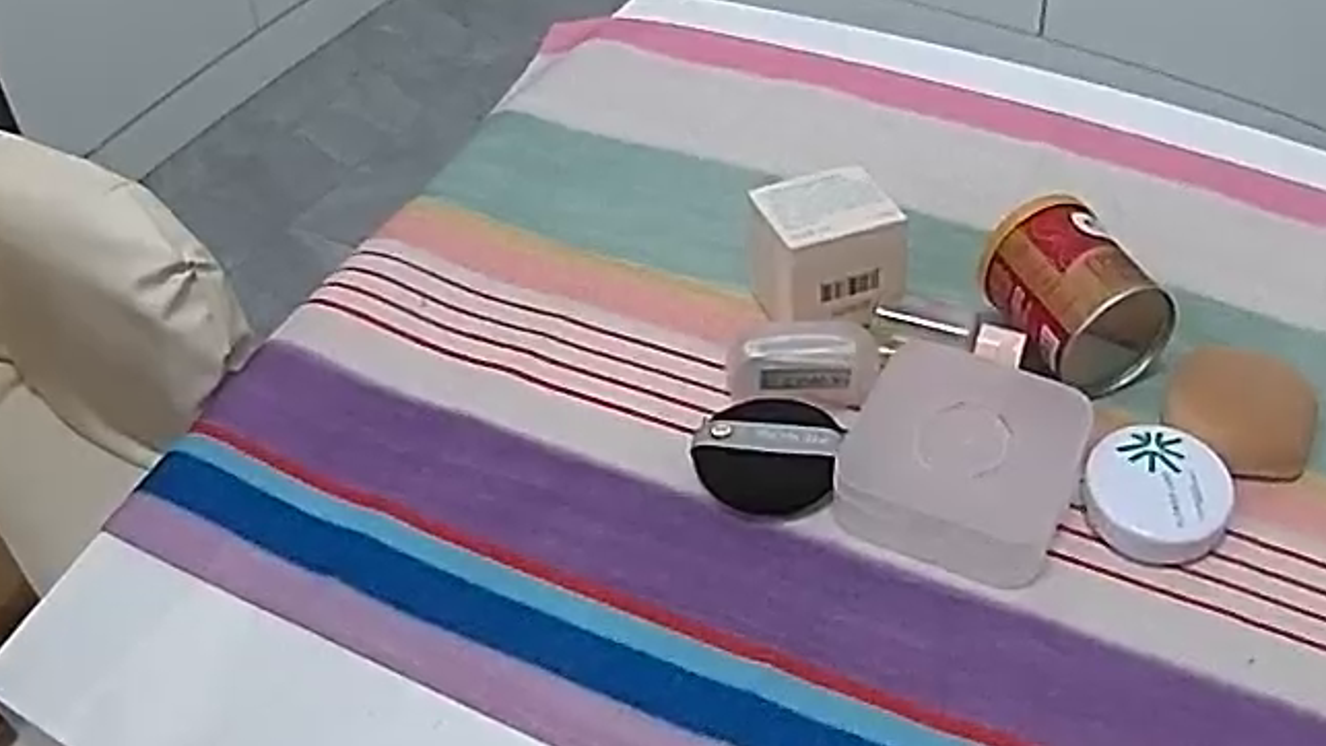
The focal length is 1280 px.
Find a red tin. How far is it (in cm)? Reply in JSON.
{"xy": [1071, 293], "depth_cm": 46.0}
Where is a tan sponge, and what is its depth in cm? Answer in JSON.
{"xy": [1240, 411], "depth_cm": 45.8}
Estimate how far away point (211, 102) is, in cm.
151.2
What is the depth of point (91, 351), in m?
0.537
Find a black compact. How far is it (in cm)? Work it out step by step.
Pixel: (766, 462)
Edge pixels: (696, 438), (833, 471)
Apparent size = √((833 − 696)² + (471 − 438)²) = 141 px
Actual size ≈ 5.1 cm
Distance from the camera = focal length × actual size / apparent size = 1280 × 5.1 / 141 = 46.3 cm
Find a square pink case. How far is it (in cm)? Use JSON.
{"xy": [968, 462], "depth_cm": 43.6}
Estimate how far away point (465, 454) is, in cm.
48.8
